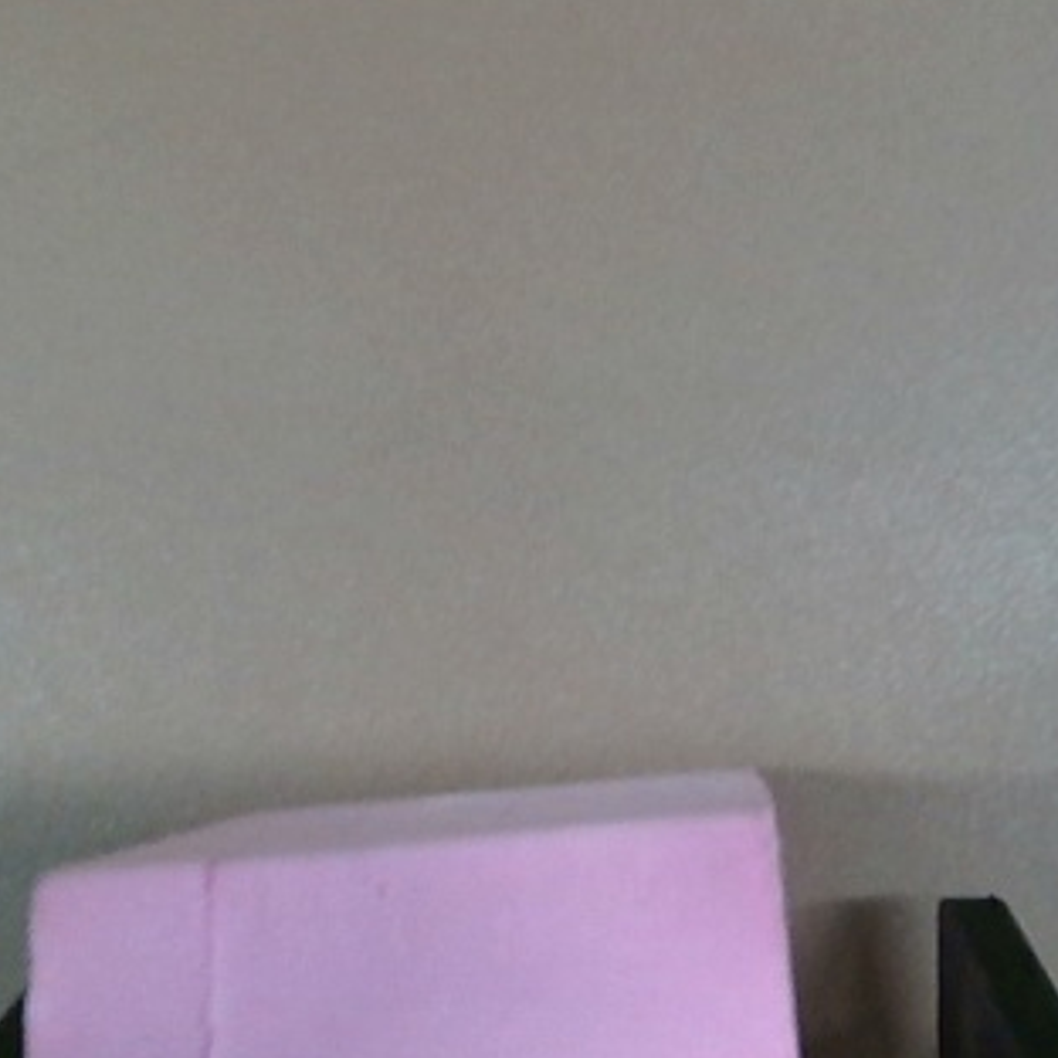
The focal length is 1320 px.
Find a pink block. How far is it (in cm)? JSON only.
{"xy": [442, 1025], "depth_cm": 10.8}
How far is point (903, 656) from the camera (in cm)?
16.9
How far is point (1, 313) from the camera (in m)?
0.181
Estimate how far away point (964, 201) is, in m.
0.181
